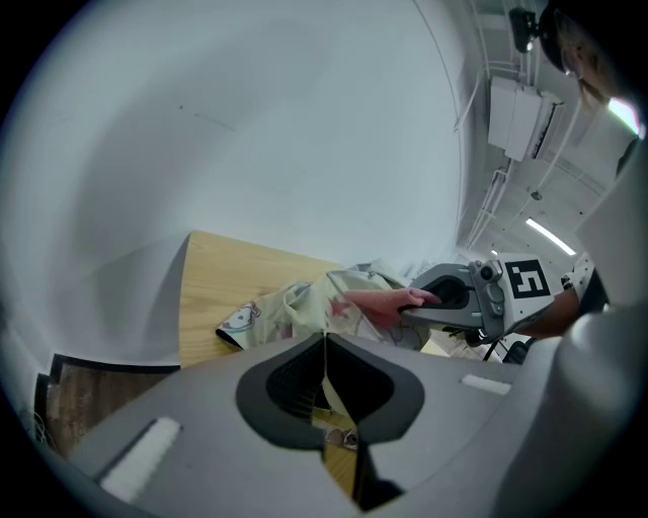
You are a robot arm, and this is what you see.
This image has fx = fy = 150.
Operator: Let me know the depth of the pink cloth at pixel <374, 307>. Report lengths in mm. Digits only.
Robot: 183
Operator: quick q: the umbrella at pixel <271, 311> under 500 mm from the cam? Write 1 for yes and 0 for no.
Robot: 1
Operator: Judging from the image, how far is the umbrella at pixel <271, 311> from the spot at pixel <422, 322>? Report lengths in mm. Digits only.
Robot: 190
